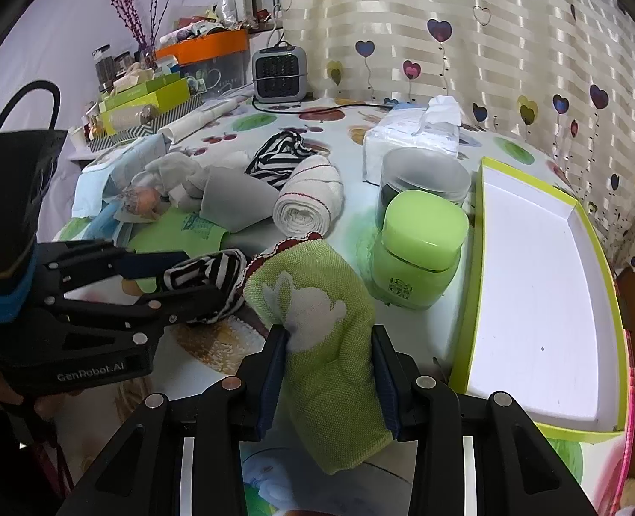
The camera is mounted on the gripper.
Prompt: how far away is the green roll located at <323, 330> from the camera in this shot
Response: around 10.8 centimeters

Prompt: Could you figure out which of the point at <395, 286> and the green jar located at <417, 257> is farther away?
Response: the point at <395, 286>

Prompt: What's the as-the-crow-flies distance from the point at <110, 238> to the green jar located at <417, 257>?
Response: around 26.6 centimeters

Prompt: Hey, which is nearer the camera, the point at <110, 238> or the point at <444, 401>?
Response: the point at <444, 401>

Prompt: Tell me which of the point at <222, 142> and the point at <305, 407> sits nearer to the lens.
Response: the point at <305, 407>

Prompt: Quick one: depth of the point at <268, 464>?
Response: around 10.4 centimeters

